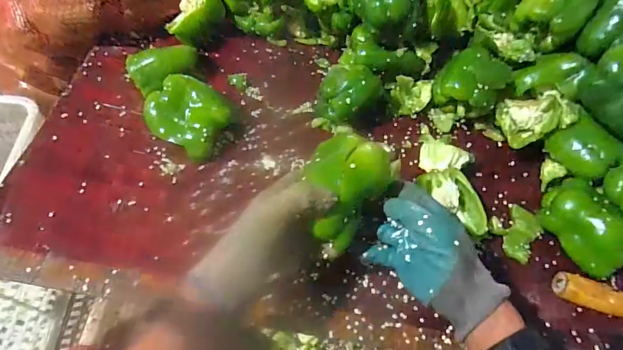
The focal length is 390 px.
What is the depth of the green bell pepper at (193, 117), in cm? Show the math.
Endpoints: (146, 96), (216, 139)
Actual size ≈ 11.0 cm
Apparent size = √((216 − 146)² + (139 − 96)²) = 82 px
Distance = focal length × actual size ÷ apparent size = 390 × 11.0 ÷ 82 = 52.3 cm
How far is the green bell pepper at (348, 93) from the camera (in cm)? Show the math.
Endpoints: (317, 93), (382, 93)
Actual size ≈ 9.1 cm
Apparent size = 382 − 317 = 65 px
Distance = focal length × actual size ÷ apparent size = 390 × 9.1 ÷ 65 = 54.6 cm
